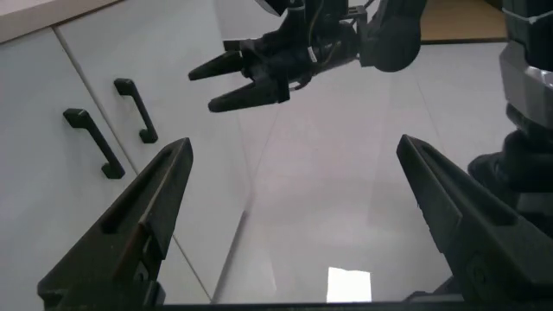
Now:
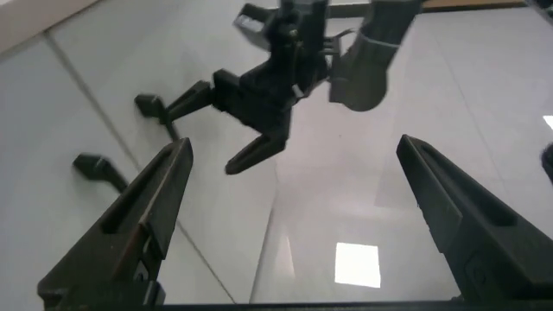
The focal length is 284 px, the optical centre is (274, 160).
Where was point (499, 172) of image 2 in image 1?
hidden
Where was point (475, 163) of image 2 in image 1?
hidden
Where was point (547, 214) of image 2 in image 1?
hidden
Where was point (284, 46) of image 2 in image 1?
moved
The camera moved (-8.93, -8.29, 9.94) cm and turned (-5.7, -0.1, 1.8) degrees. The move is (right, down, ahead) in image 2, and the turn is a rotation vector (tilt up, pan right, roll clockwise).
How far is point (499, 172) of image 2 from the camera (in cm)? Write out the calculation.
Match in image 1: hidden, so can't triangulate
Estimated depth ≈ 90.8 cm
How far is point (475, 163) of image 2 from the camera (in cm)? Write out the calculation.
Match in image 1: hidden, so can't triangulate
Estimated depth ≈ 94.0 cm
